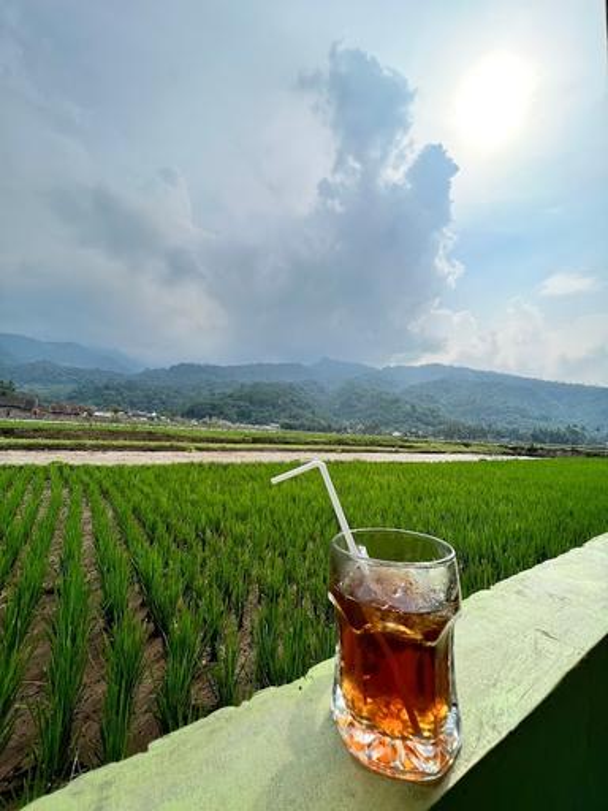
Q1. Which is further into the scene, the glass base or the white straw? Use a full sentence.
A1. Of the glass base and the white straw, the more distant from the viewpoint is the white straw.

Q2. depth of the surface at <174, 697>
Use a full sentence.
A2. From the viewpoint of this photo, the surface at <174, 697> is 381 millimetres away.

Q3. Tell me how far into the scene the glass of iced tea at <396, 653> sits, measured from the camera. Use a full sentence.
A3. The glass of iced tea at <396, 653> is at a depth of 260 millimetres.

